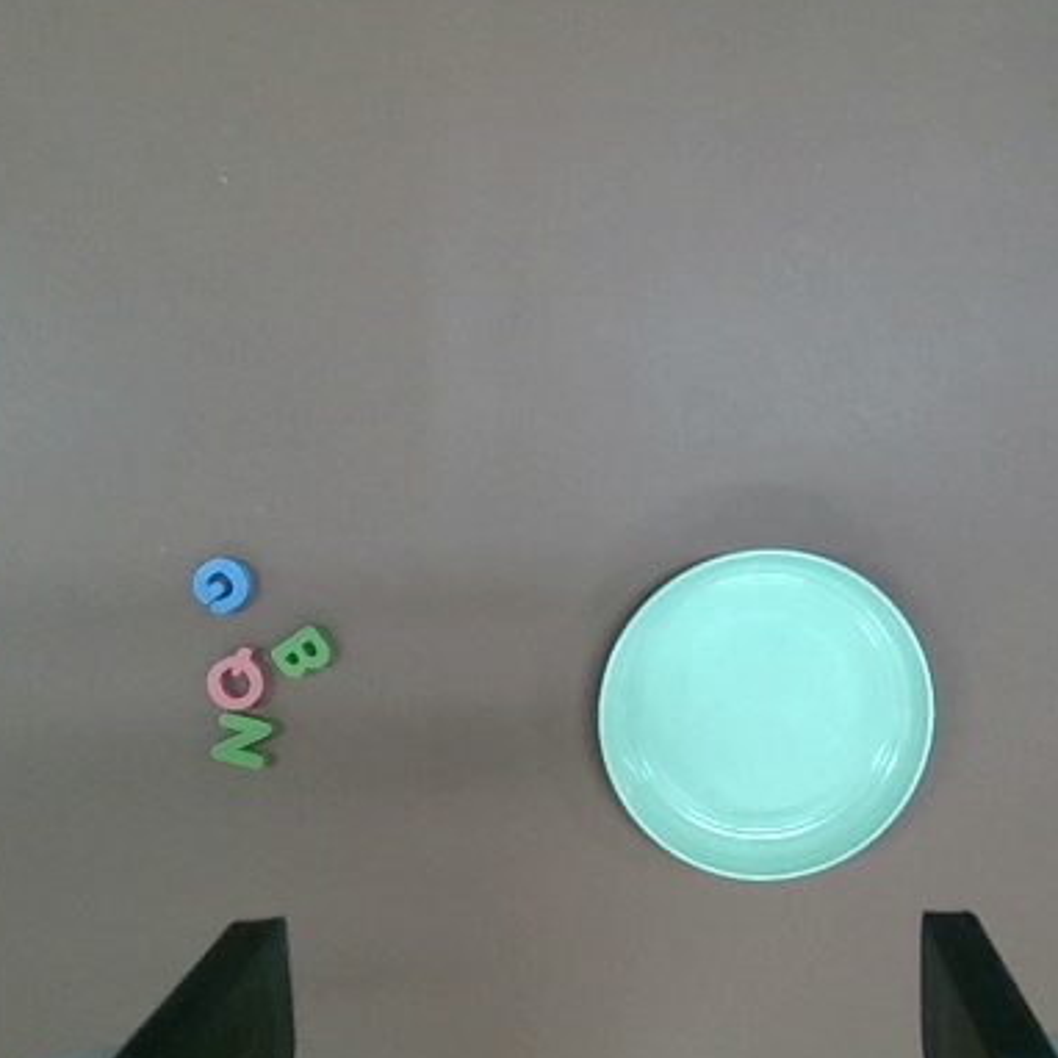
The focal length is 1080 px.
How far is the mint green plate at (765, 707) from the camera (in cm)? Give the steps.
Physical span ≈ 19.7 cm
Opposite edges: (599, 715), (931, 715)
Span in the image = 931 - 599 = 332 px
Depth = focal length * physical span / span in the image = 1080 * 19.7 / 332 = 64.1 cm
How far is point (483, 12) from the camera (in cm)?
61.2
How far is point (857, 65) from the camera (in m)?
0.624
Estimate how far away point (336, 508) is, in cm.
63.2
